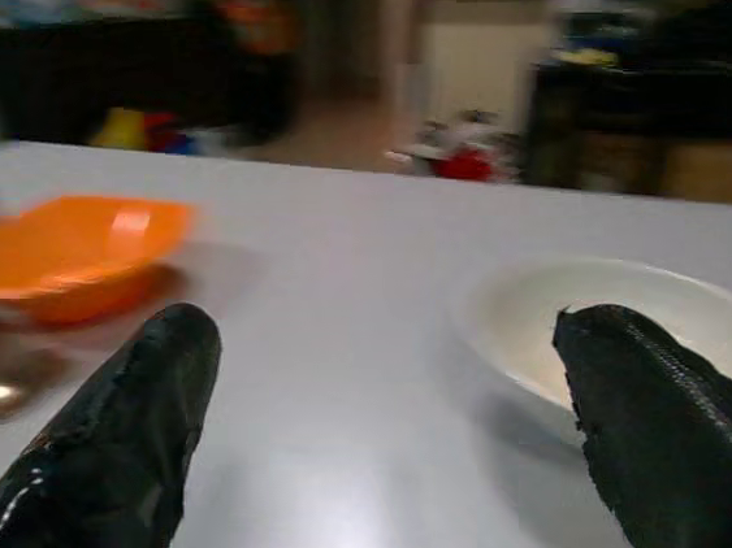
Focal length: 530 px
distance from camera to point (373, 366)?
0.34 m
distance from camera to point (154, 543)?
0.07 m
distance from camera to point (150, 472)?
0.07 m
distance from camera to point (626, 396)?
0.08 m
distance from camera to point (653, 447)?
0.07 m
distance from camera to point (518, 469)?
0.27 m
